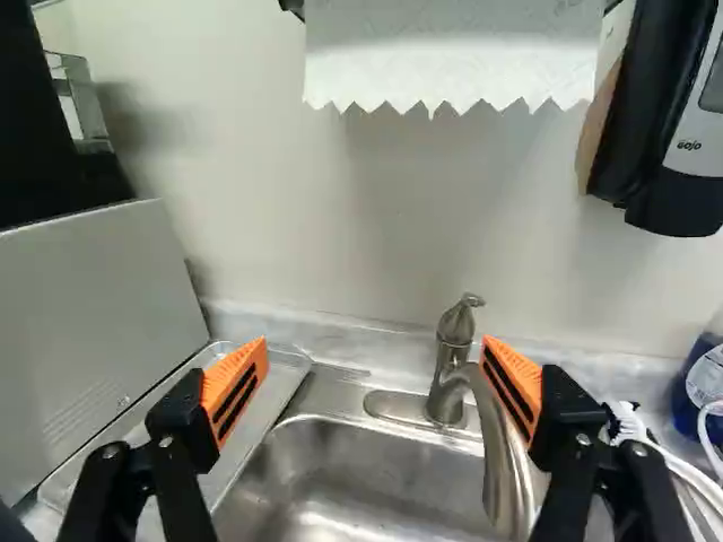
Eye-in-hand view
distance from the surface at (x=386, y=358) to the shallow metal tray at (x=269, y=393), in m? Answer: ~0.22 m
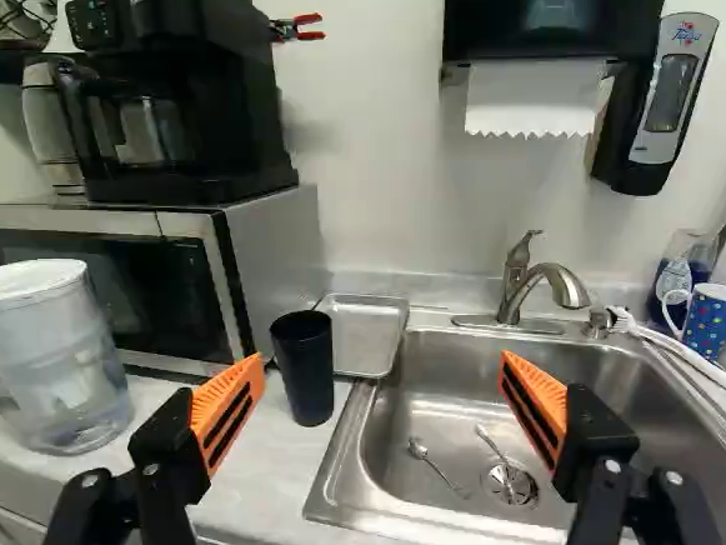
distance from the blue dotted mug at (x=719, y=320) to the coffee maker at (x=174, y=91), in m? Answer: ~1.07 m
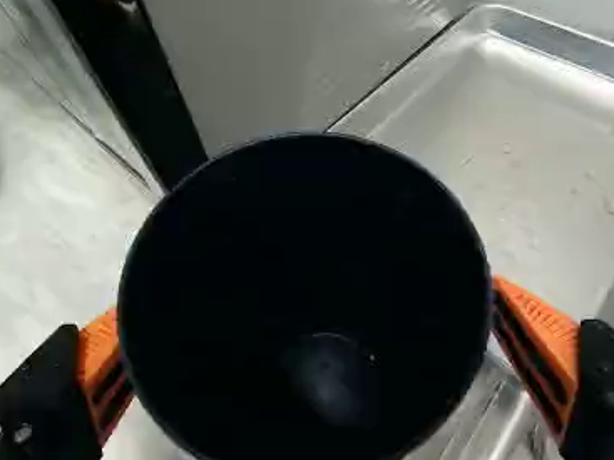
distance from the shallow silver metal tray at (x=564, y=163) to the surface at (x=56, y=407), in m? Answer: ~0.34 m
